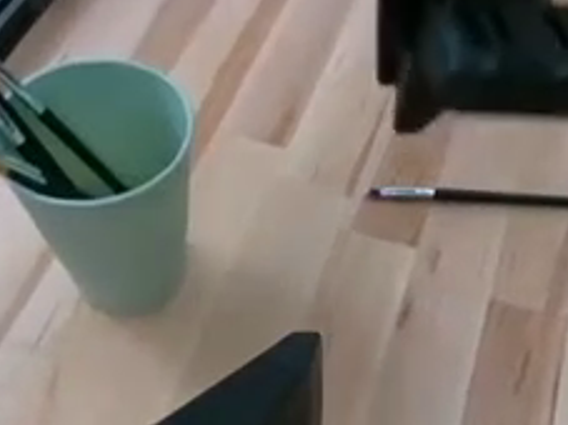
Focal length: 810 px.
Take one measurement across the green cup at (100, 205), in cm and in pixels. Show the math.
True size ≈ 11.8 cm
Edges: (94, 307), (109, 60)
Size in pixels = √((109 − 94)² + (307 − 60)²) = 247 px
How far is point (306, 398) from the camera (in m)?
0.092
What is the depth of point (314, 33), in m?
0.538
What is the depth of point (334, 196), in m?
0.461
